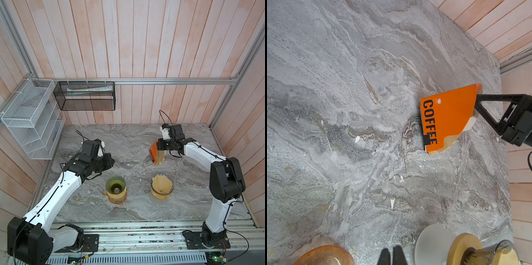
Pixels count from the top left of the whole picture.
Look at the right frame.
my fingertips and the orange filter box near 446,118, less than 26 inches apart? yes
